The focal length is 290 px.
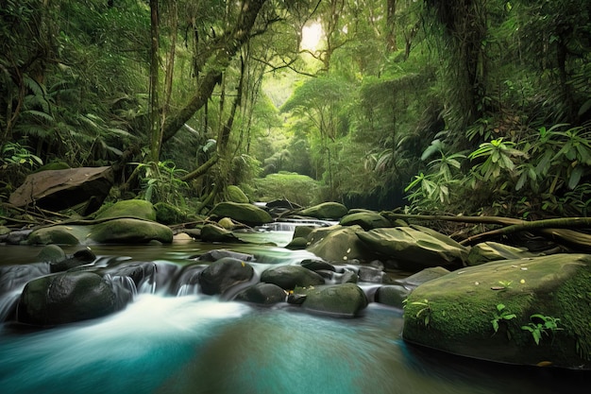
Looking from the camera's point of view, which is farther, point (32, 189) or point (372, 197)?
point (372, 197)

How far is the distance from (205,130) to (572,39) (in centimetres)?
1119

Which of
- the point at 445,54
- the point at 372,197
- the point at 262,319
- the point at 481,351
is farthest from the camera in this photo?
the point at 372,197

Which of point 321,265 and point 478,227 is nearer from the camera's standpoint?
point 321,265

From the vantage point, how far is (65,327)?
7.76ft

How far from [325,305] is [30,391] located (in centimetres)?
214

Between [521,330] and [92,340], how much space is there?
2978 millimetres

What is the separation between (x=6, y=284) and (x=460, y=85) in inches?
277

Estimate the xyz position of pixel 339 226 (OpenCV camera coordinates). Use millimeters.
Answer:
(874, 583, 5824)

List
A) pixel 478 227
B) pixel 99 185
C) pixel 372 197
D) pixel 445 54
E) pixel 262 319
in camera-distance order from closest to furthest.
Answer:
pixel 262 319 < pixel 478 227 < pixel 445 54 < pixel 99 185 < pixel 372 197

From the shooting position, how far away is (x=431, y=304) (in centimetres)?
206

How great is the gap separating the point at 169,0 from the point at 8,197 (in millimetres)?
5998

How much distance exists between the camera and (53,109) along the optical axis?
23.9ft

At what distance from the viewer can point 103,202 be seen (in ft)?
25.2

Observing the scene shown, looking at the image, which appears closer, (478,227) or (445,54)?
(478,227)

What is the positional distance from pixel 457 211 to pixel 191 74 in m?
8.87

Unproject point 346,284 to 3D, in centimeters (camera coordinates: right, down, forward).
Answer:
(52, 90, 301)

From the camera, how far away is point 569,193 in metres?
3.79

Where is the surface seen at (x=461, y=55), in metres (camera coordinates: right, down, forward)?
(2.94, -2.51, 5.20)

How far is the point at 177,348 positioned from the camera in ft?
7.20

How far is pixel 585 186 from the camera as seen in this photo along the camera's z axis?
144 inches

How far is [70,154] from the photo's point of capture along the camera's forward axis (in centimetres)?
784

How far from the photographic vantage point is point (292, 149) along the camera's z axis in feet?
80.2
